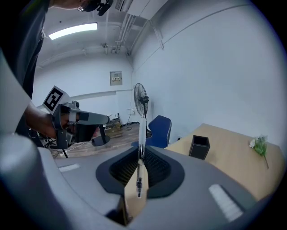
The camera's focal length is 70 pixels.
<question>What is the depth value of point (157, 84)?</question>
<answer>1.42 m</answer>
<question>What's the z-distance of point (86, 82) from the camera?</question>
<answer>1.97 m</answer>
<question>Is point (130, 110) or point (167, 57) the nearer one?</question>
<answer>point (167, 57)</answer>
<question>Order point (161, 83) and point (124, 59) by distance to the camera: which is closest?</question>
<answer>point (161, 83)</answer>
